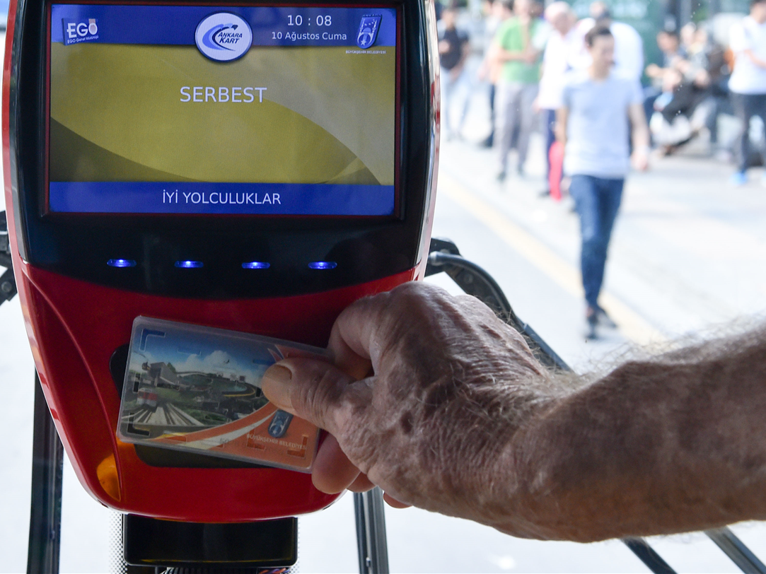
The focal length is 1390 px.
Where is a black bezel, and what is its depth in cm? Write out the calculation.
Pixel: (218, 234)
Edges: (16, 35), (424, 212)
Span in the image = √((424 − 16)² + (212 − 35)²) = 445 px
True span ≈ 20.7 cm
Depth = focal length × true span / span in the image = 1390 × 20.7 / 445 = 64.7 cm
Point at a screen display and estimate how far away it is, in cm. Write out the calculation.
Pixel: (221, 111)
Edges: (50, 108), (395, 111)
Span in the image = √((395 − 50)² + (111 − 108)²) = 345 px
True span ≈ 15.9 cm
Depth = focal length × true span / span in the image = 1390 × 15.9 / 345 = 64.1 cm
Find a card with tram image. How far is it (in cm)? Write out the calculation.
Pixel: (211, 394)
Edges: (129, 362), (318, 435)
Span in the image = √((318 − 129)² + (435 − 362)²) = 203 px
True span ≈ 9.4 cm
Depth = focal length × true span / span in the image = 1390 × 9.4 / 203 = 64.4 cm
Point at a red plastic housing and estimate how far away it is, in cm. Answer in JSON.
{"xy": [108, 322], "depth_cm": 65.6}
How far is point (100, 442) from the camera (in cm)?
67.5
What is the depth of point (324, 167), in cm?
64.8
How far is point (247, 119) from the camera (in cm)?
64.3
